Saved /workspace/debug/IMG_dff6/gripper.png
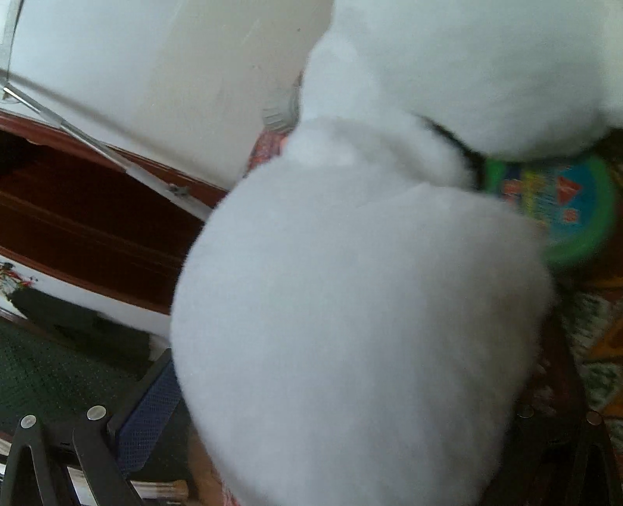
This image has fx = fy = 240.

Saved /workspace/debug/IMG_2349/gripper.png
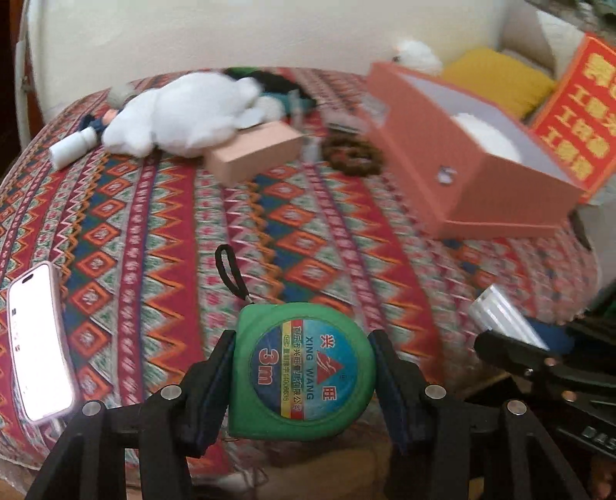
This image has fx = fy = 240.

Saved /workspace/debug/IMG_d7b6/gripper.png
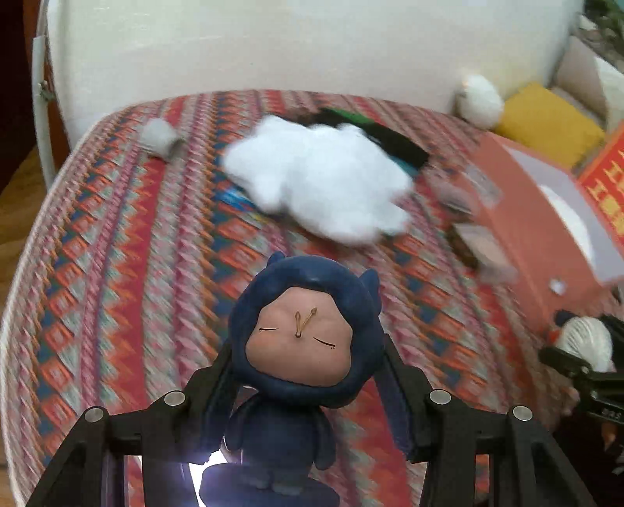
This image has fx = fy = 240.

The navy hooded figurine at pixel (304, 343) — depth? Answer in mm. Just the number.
83
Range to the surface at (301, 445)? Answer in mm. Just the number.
79
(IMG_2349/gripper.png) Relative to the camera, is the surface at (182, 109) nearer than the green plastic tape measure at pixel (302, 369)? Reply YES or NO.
NO
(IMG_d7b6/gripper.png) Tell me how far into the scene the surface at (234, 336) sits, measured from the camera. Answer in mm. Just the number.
91
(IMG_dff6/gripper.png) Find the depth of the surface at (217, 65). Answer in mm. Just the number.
423
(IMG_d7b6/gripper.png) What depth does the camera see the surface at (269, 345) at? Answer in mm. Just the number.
84
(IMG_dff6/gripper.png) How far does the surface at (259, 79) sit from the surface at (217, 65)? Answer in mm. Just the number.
122
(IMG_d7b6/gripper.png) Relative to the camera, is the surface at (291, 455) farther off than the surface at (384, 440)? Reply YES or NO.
NO
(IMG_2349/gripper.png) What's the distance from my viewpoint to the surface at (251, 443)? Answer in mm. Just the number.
116
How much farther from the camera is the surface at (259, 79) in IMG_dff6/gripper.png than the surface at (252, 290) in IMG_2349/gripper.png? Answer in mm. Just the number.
296
